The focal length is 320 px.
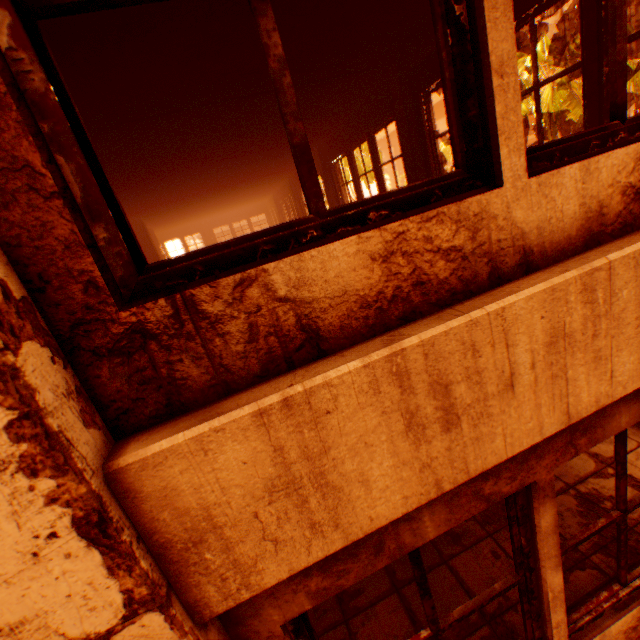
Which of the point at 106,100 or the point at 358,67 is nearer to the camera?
the point at 106,100

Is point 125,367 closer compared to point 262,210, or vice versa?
point 125,367

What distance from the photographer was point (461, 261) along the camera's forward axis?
122cm

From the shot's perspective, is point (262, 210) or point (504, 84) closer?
point (504, 84)

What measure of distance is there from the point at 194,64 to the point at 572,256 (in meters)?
4.62

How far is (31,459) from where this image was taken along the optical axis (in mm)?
760

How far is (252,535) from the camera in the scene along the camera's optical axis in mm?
1060

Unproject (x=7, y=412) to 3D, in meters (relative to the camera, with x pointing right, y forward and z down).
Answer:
(-0.71, 0.73, 0.21)

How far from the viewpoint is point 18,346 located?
0.75 metres

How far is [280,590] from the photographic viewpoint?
51.6 inches

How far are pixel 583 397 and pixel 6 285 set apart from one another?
2.04m

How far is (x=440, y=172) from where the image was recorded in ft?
20.0

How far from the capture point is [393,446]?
3.76 ft

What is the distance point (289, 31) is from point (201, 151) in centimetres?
424

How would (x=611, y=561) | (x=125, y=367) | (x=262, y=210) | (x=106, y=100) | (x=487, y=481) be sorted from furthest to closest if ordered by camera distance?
(x=262, y=210), (x=106, y=100), (x=611, y=561), (x=487, y=481), (x=125, y=367)

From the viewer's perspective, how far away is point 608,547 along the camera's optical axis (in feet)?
9.66

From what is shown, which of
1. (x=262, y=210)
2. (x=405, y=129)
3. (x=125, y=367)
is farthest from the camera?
(x=262, y=210)

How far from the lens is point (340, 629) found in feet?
9.68

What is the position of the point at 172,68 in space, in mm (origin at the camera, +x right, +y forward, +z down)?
(-1774, 3850, -3026)

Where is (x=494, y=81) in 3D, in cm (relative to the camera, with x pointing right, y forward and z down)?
(60, 110, -82)

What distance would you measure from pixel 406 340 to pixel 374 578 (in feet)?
11.1

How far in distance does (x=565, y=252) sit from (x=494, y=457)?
35.8 inches

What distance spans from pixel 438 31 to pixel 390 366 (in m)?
1.15
